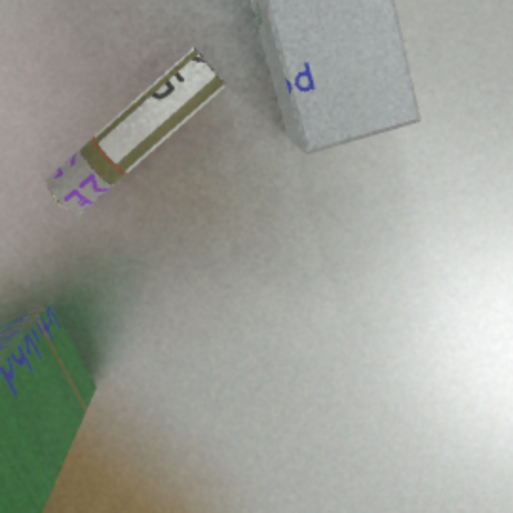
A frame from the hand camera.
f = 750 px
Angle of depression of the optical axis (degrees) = 77
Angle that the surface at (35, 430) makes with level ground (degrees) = 90
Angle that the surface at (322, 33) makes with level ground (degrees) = 0
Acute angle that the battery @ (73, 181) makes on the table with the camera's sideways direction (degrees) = 41
